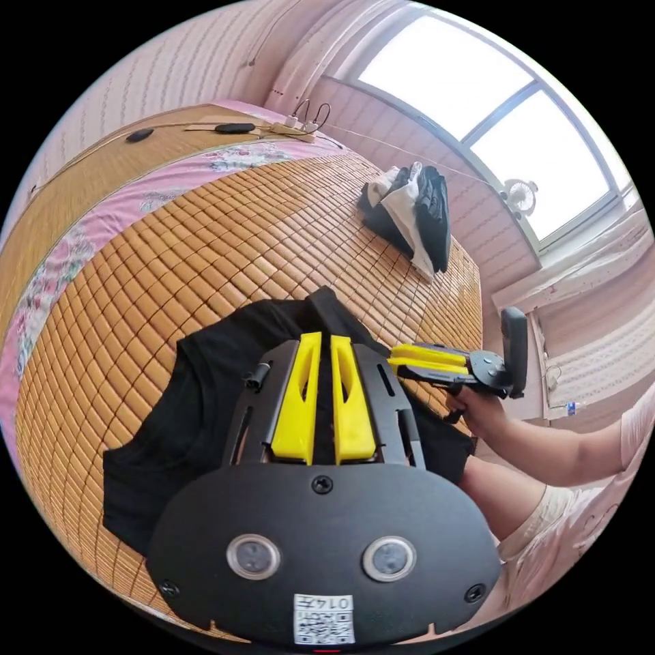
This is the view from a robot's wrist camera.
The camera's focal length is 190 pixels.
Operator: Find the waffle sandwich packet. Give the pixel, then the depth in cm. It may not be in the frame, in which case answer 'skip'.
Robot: skip
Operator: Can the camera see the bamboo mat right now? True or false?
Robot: true
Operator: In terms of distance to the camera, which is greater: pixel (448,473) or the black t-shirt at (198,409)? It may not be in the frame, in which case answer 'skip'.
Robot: pixel (448,473)
